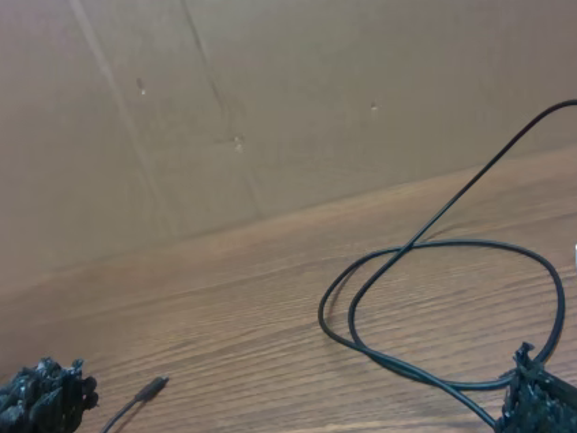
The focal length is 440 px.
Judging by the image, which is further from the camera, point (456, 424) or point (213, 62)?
point (213, 62)

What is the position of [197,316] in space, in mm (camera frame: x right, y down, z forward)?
(-99, 109, 483)

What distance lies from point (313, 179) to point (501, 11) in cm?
30.8

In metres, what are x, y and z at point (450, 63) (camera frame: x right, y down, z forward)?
(0.201, -0.189, 0.545)

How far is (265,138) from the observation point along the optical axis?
614 mm

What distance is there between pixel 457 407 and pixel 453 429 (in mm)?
17

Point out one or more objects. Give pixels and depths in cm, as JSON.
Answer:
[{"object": "cardboard wall", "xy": [137, 116], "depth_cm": 62.5}]

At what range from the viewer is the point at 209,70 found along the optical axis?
1.922 feet

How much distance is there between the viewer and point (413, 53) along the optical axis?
0.55 meters

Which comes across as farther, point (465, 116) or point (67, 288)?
point (67, 288)

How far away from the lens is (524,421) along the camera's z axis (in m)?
0.09

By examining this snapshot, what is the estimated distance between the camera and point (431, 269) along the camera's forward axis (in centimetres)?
42.4

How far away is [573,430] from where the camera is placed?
0.235 feet

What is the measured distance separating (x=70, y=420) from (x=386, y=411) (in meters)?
0.25

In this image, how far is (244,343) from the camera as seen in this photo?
415mm

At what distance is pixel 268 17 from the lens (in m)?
0.55

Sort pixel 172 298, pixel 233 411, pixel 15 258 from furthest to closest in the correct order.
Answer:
1. pixel 15 258
2. pixel 172 298
3. pixel 233 411

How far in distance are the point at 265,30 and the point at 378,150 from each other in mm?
213
